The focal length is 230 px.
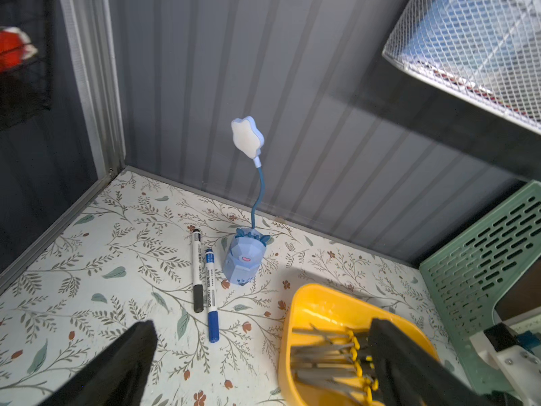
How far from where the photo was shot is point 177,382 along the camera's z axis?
0.917ft

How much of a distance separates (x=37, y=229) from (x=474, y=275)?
0.794 m

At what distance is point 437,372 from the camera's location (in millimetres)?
67

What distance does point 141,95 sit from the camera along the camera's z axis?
16.10 inches

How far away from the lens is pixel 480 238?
18.37 inches

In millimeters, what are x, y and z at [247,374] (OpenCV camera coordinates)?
(-32, 220, 312)

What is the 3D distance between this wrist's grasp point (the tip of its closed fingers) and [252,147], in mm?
220

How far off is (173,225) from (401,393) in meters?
0.414

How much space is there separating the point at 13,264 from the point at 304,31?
0.549 metres

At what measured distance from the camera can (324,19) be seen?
31.9cm

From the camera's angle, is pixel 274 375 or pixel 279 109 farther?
pixel 279 109

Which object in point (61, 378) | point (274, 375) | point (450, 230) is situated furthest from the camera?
point (450, 230)

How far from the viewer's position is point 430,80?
0.828 feet

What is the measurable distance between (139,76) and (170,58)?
0.070 metres

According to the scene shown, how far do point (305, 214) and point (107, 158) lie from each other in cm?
45.7

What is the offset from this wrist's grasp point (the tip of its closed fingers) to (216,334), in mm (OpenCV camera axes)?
(-73, 124, 225)

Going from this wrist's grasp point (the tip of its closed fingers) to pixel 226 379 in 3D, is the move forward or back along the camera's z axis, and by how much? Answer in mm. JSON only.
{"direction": "forward", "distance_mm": 204}

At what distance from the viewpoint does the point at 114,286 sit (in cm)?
32.2

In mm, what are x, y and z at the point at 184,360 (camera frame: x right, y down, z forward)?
(-115, 196, 296)

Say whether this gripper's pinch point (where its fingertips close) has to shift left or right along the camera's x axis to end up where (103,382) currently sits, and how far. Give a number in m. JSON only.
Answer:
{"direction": "left", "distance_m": 0.044}

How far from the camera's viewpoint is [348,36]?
329 millimetres

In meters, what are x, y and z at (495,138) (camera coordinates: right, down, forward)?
(0.373, -0.101, 0.399)

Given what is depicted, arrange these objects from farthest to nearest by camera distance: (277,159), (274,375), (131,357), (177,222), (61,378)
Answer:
(277,159) > (177,222) > (274,375) > (61,378) > (131,357)

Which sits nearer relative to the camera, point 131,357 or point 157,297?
point 131,357

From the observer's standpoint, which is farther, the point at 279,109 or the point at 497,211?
the point at 497,211

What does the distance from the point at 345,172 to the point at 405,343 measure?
0.419m

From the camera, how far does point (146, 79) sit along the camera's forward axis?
0.390 metres
